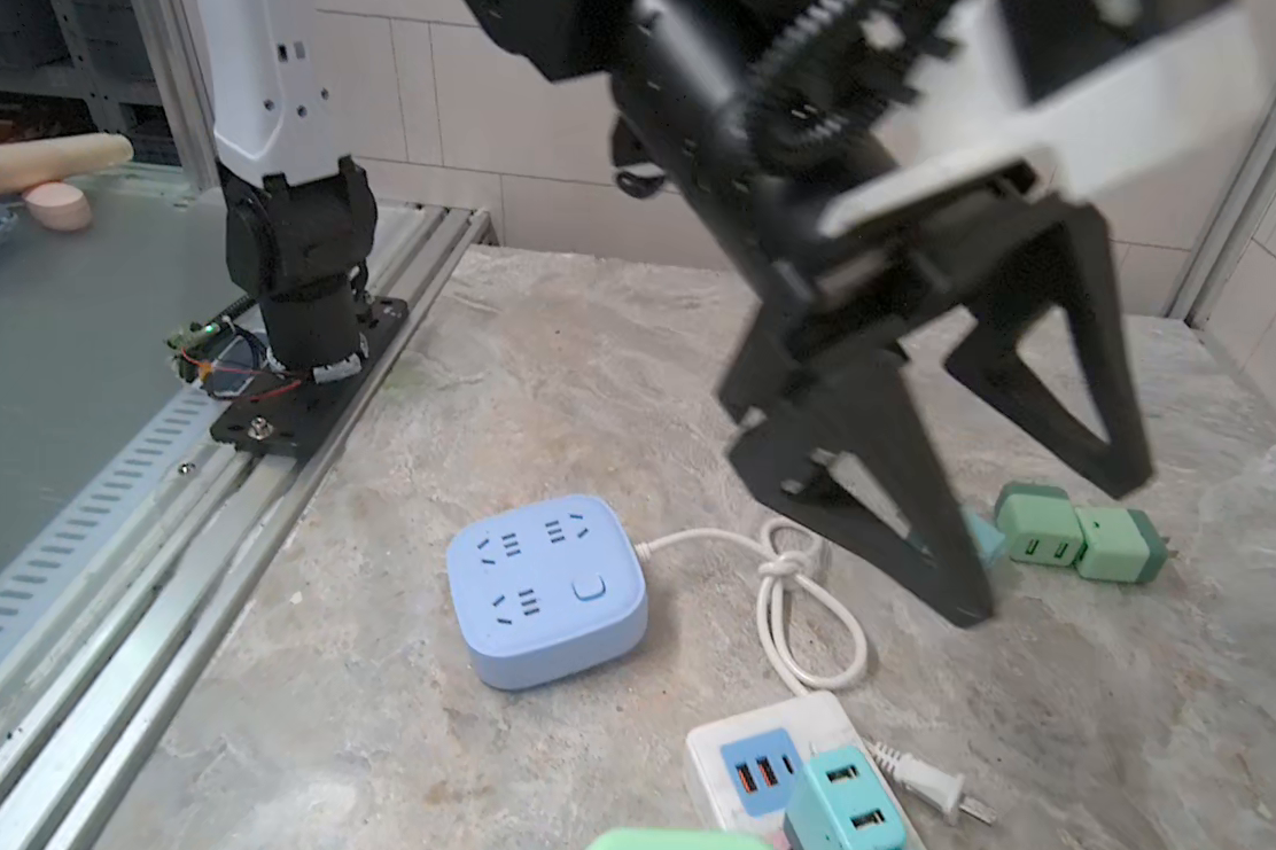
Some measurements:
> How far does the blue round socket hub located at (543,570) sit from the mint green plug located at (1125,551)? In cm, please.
About 35.5 cm
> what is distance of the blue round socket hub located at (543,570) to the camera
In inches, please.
About 16.4 in
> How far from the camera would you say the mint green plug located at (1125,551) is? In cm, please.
About 47.6 cm
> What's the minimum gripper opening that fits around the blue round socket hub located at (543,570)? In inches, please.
About 3.8 in
